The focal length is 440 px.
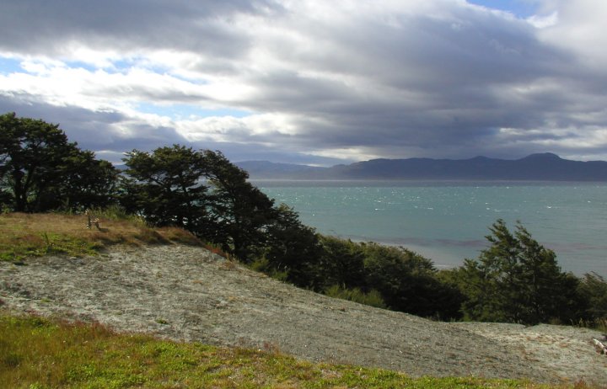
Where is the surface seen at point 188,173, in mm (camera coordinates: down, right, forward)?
(-1474, -7888, 29953)

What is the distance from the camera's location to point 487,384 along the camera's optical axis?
7.65 metres

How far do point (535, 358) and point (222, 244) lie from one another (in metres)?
20.5

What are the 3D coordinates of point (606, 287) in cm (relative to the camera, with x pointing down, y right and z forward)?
(695, 2263, 3262)

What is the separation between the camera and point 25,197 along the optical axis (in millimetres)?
30453

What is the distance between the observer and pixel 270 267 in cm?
2550

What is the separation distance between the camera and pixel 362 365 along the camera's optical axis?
8.27m

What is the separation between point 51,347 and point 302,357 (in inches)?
166

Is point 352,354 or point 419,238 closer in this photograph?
point 352,354

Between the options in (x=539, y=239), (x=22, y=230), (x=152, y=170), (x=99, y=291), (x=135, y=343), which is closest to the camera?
(x=135, y=343)

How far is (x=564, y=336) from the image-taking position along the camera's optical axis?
15852 millimetres

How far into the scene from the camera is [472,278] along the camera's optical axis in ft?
108

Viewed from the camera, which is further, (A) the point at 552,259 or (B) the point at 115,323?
(A) the point at 552,259

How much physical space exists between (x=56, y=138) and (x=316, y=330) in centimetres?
2883

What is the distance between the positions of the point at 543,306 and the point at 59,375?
3100 centimetres

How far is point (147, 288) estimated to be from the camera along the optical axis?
1198cm

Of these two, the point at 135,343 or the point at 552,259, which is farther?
the point at 552,259

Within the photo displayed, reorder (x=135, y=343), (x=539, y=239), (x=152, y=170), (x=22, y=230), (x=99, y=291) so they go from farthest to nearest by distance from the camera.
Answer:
(x=539, y=239) > (x=152, y=170) > (x=22, y=230) > (x=99, y=291) > (x=135, y=343)

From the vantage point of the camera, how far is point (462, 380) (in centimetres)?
782

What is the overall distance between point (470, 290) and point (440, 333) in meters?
21.8

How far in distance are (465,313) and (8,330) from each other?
30507mm

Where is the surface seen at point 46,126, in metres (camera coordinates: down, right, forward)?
(-4.87, -18.40, 31.33)

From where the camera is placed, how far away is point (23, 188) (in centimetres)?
3092
